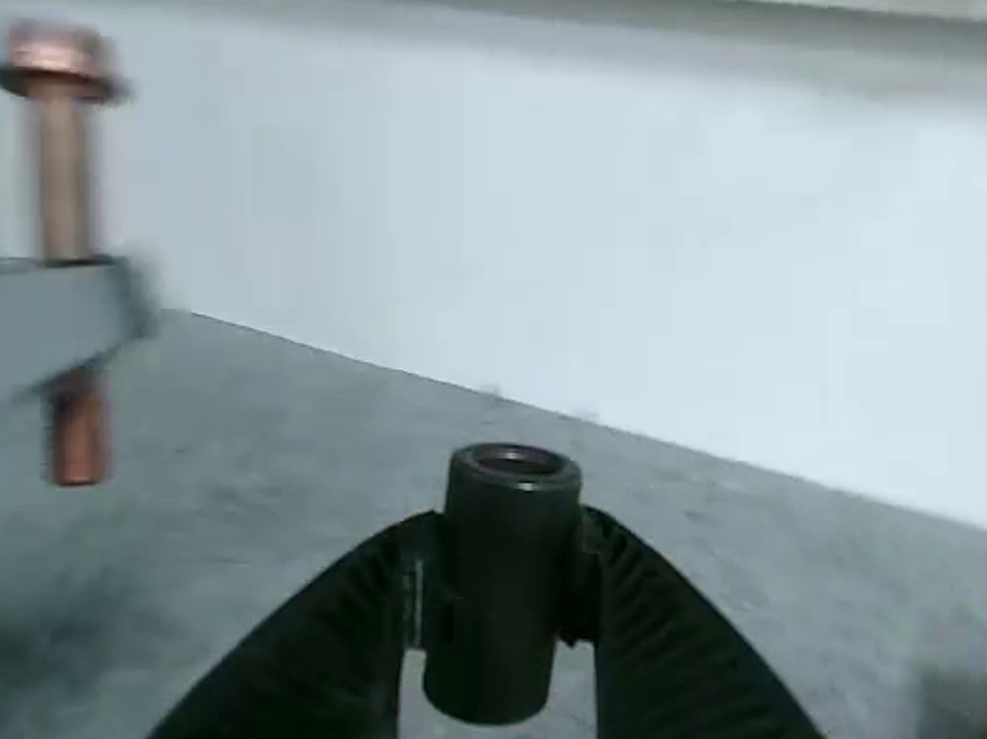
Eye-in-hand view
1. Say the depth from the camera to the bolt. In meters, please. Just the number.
0.139
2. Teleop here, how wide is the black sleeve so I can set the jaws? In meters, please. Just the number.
0.020
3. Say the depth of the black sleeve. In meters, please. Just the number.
0.112
